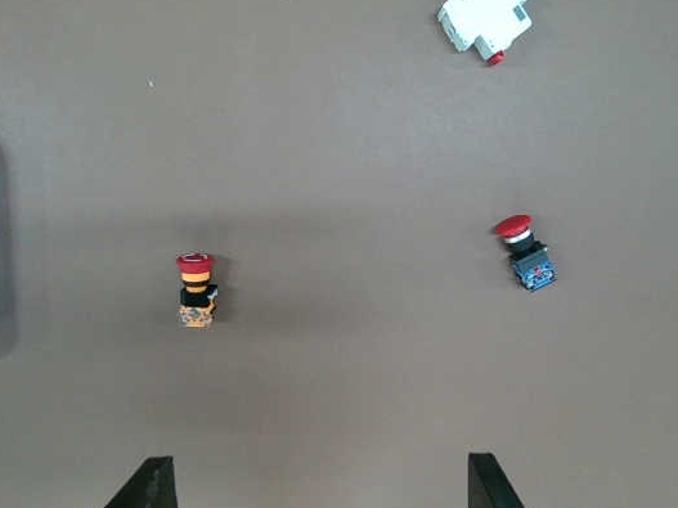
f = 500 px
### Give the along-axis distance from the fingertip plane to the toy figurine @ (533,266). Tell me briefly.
The along-axis distance from the fingertips to the toy figurine @ (533,266) works out to 372mm.

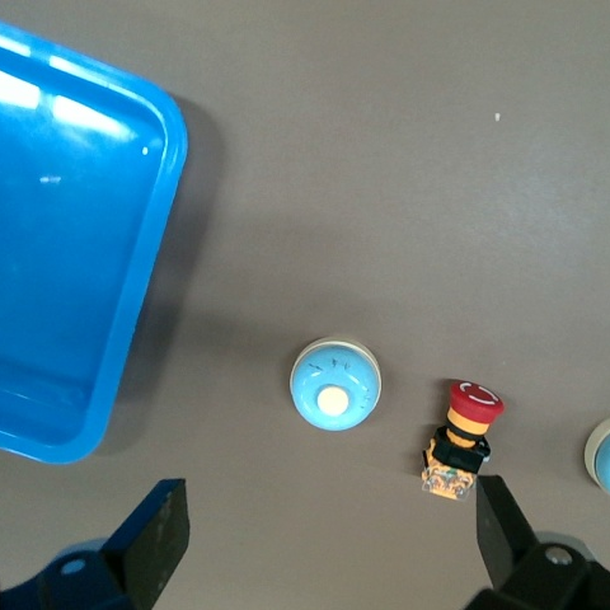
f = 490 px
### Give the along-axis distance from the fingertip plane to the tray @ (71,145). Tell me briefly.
The along-axis distance from the fingertips to the tray @ (71,145) works out to 180mm.

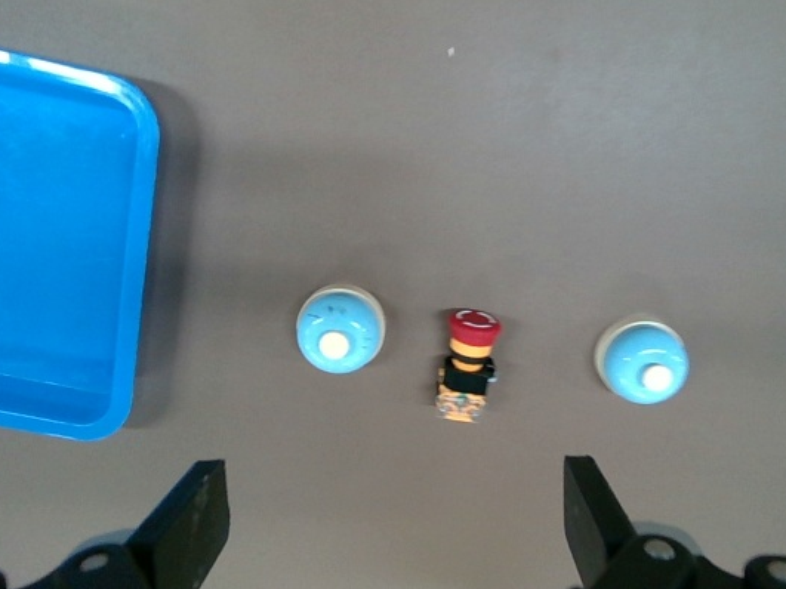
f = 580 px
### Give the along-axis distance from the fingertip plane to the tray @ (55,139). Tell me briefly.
The along-axis distance from the fingertips to the tray @ (55,139) works out to 250mm.

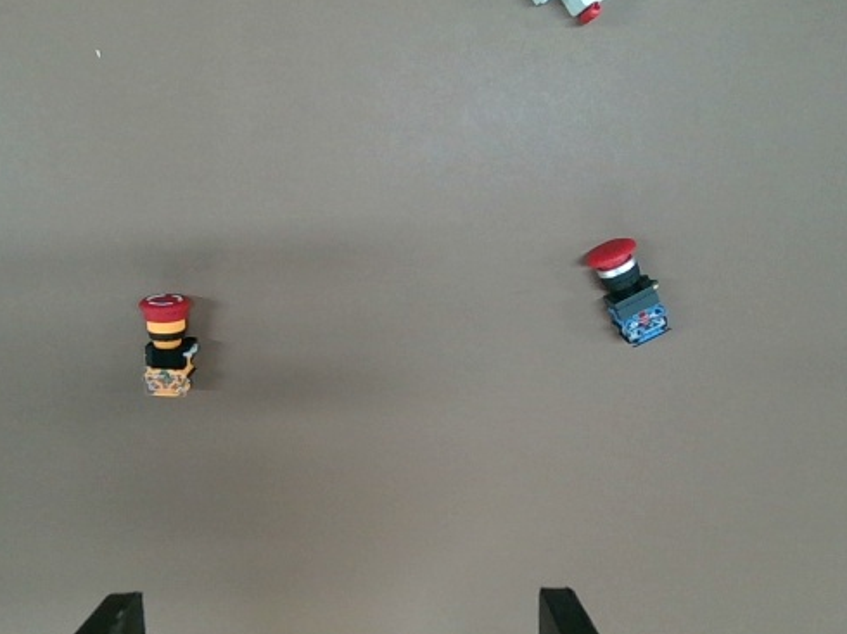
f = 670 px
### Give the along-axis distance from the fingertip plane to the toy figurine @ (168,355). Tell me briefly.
The along-axis distance from the fingertips to the toy figurine @ (168,355) works out to 364mm.

